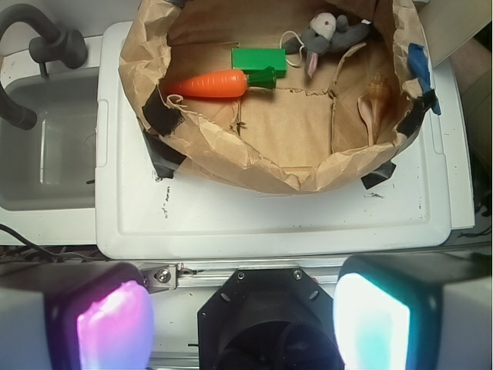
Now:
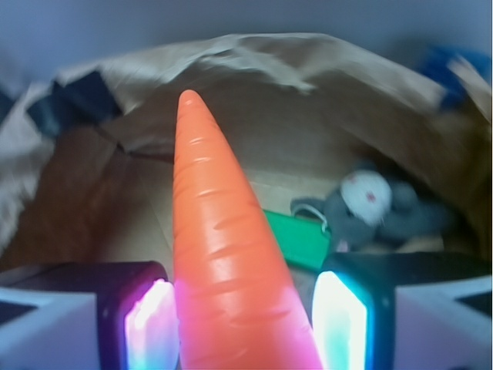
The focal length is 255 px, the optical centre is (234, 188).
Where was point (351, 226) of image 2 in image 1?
[320, 43]
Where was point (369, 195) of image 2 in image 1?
[325, 22]
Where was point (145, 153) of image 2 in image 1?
[180, 43]
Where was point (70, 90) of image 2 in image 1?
out of view
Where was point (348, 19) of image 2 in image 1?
out of view
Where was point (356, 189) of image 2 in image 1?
[319, 20]
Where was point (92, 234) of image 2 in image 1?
hidden
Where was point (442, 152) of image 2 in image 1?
out of view
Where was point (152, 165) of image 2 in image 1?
[188, 49]
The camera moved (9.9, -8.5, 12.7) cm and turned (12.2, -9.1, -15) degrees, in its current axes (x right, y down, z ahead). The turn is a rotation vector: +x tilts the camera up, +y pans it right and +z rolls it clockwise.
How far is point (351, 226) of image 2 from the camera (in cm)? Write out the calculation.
Same point in image 1: (320, 43)
Lens distortion: too large to triangulate
Depth by eye ~ 14.0 cm
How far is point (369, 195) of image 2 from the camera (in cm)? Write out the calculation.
Same point in image 1: (325, 22)
Lens distortion: too large to triangulate
Depth by eye ~ 13.4 cm
